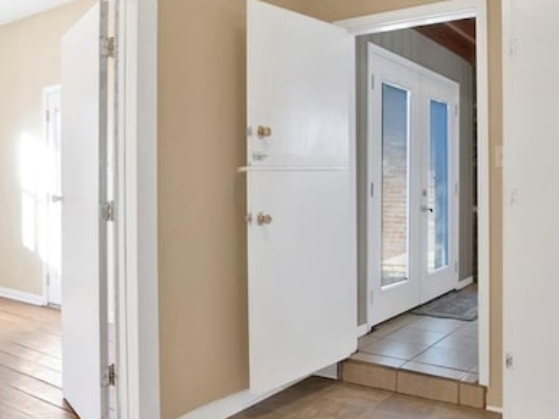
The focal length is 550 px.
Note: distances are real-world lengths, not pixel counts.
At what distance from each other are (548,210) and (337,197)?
3.77 ft

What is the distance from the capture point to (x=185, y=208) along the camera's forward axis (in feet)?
8.61

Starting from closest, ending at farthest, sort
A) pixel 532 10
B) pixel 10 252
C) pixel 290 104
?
pixel 532 10, pixel 290 104, pixel 10 252

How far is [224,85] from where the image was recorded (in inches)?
111

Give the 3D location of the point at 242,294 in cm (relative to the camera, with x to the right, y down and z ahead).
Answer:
(-19, 45, 296)

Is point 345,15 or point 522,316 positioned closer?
point 522,316

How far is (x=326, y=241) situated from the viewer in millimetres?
3087

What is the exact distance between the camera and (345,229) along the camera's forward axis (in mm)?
3233

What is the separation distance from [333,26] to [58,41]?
3009mm

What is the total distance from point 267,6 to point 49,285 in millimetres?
3659

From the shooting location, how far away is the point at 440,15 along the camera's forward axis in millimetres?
2964

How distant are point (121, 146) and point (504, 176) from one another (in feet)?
5.62

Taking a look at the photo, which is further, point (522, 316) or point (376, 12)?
point (376, 12)

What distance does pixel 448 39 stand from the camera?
531cm

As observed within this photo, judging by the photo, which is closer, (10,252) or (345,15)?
(345,15)

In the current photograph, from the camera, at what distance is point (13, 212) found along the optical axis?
558cm

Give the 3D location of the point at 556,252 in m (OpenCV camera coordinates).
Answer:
(1.20, 0.19, 2.36)

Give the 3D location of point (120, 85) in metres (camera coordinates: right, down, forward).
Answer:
(-0.69, -0.54, 2.40)

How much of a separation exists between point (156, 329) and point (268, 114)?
1153mm

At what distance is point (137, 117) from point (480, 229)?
1.77 metres

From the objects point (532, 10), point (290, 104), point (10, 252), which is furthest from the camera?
point (10, 252)

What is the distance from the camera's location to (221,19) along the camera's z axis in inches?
110

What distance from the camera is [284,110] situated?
2818 millimetres
